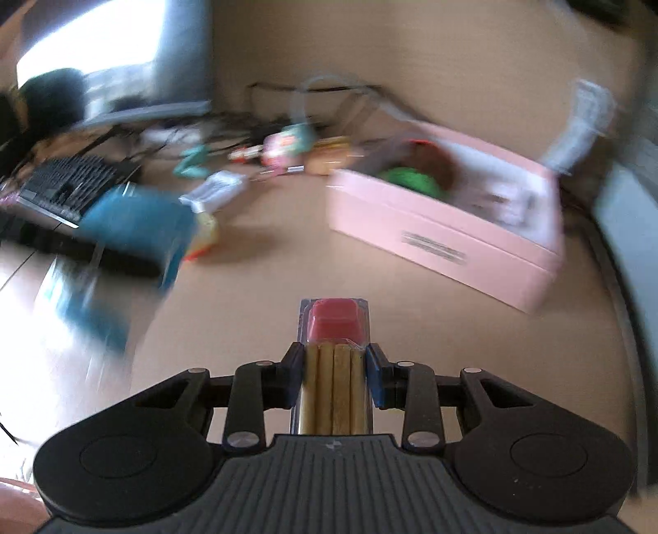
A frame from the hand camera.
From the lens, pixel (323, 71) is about 38.0 cm away.
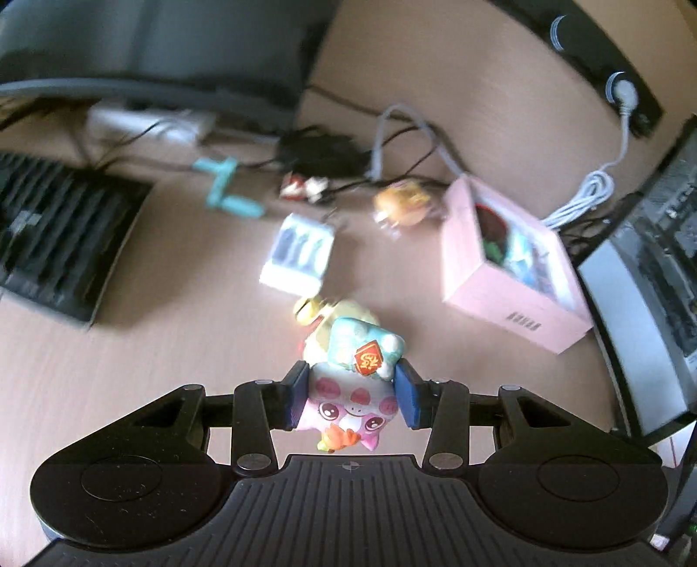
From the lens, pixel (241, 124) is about 37.2 cm away.
